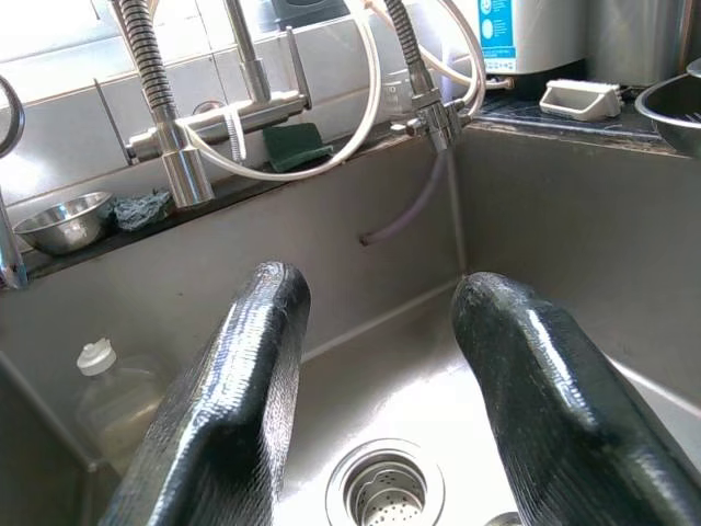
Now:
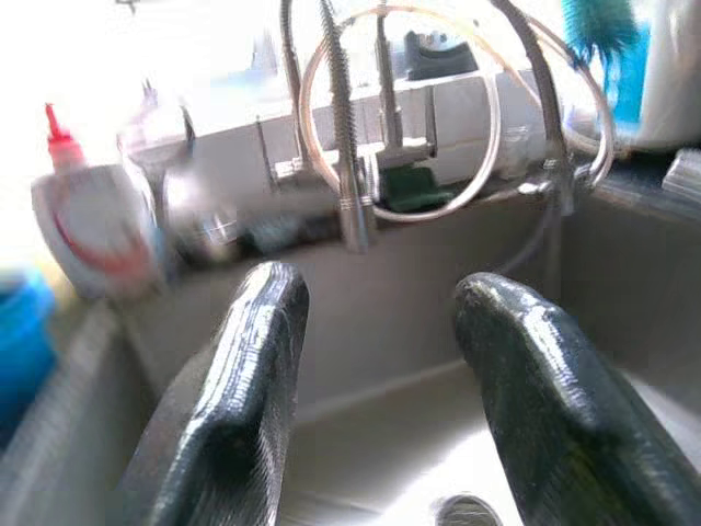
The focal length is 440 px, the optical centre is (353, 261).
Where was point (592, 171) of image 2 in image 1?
[465, 103]
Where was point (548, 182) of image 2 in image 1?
[416, 118]
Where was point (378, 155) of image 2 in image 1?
[241, 111]
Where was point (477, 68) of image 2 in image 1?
[348, 12]
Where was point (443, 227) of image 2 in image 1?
[330, 183]
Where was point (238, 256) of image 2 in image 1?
[101, 240]
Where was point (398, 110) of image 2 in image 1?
[258, 61]
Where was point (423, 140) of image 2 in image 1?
[295, 92]
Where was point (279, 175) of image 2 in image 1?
[134, 144]
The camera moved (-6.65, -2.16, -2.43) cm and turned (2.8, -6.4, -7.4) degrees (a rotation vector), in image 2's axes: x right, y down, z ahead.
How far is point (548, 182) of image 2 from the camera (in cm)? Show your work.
Match in image 1: (416, 118)
Lens distortion: small
Without the rotation = (416, 118) rotated by (-2.8, 6.4, 7.4) degrees = (483, 151)
Shift in x = 483 - 548 = -65 px
Pixels from centre = 483 - 353 = 130 px
Depth = (focal length * move right - pixels from centre * move ahead) / shift = (440 * (-6.65) - 130 * (-2.43)) / (-65) = (-2926 - (-315.9)) / (-65) = -2610.1 / (-65) = 40.2 cm
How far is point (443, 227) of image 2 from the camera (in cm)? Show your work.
Match in image 1: (330, 183)
Lens distortion: small
Without the rotation = (330, 183) rotated by (-2.8, 6.4, 7.4) degrees = (388, 206)
Shift in x = 388 - 443 = -55 px
Pixels from centre = 388 - 353 = 35 px
Depth = (focal length * move right - pixels from centre * move ahead) / shift = (440 * (-6.65) - 35 * (-2.43)) / (-55) = (-2926 - (-85.05)) / (-55) = -2840.95 / (-55) = 51.7 cm
